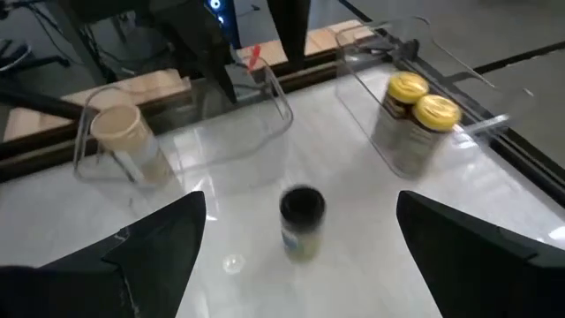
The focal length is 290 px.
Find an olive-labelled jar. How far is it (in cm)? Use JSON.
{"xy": [436, 113], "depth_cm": 33.1}
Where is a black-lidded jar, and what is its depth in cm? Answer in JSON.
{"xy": [303, 202], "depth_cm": 27.5}
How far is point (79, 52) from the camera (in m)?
1.336
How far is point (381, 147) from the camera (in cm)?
43.4
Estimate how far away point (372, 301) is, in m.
0.311
